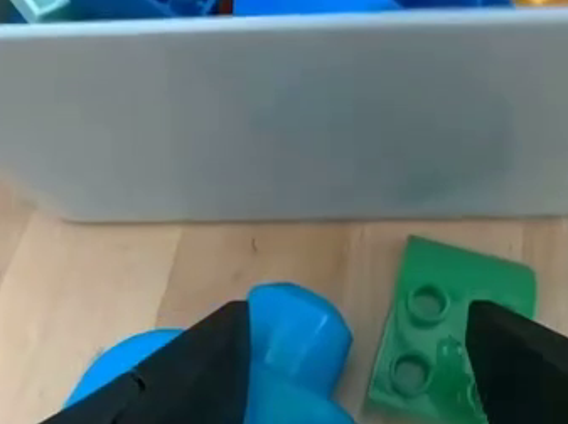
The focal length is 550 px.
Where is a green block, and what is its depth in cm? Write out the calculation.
Position in the image: (445, 344)
Endpoints: (425, 422), (478, 253)
Size in pixels = √((478 - 425)² + (422 - 253)²) = 177 px
Actual size ≈ 3.9 cm
Distance = focal length × actual size / size in pixels = 550 × 3.9 / 177 = 12.1 cm
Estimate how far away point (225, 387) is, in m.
0.084
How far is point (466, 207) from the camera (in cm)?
12.9
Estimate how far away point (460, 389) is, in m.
0.114
